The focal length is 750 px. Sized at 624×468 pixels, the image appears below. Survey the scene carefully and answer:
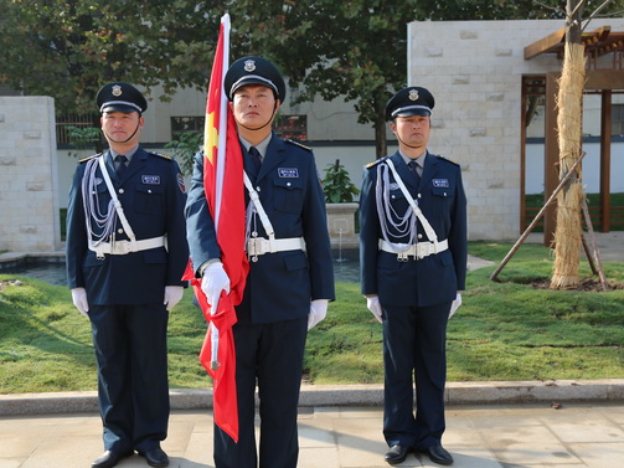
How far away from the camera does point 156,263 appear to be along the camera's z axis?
417 centimetres

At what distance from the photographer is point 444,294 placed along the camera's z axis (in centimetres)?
418

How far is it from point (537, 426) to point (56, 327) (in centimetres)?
433

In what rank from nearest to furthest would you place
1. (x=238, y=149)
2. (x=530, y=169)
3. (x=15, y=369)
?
(x=238, y=149) < (x=15, y=369) < (x=530, y=169)

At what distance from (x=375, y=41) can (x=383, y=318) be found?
14298 mm

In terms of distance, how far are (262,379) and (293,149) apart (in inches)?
42.1

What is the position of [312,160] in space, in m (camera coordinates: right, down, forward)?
(0.00, -0.34, 3.53)

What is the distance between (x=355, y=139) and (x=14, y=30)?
37.5 feet

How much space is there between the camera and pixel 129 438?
4256 mm

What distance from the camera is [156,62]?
18093mm

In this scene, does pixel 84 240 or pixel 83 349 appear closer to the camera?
pixel 84 240

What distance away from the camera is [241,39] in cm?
1719

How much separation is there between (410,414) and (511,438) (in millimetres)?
723

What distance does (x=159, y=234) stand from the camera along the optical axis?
423cm

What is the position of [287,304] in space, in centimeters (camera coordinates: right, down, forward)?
(-11, 31, 332)

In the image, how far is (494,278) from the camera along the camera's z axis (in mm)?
8065

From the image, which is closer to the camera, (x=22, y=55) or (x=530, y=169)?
(x=22, y=55)

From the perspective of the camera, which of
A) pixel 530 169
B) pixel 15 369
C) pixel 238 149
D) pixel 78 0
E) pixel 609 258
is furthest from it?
pixel 530 169

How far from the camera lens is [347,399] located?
5205 mm

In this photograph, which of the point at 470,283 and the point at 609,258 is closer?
the point at 470,283

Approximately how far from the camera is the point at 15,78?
18.9 m

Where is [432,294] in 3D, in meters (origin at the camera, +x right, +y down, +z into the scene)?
(0.66, 0.34, 4.13)

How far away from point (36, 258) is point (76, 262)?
402 inches
